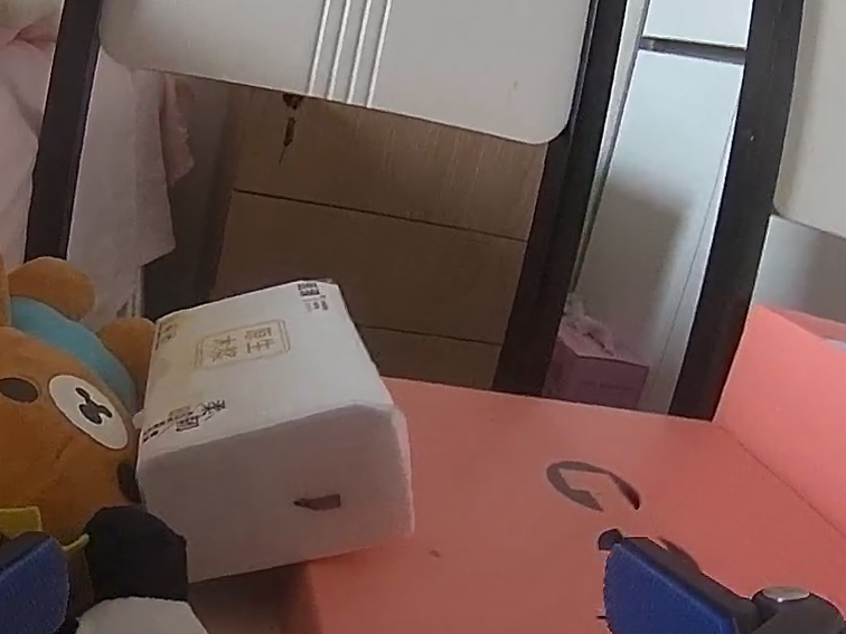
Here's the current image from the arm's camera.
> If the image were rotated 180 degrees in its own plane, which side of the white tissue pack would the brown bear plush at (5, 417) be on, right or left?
right
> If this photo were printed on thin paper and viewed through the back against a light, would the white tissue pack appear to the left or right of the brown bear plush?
left
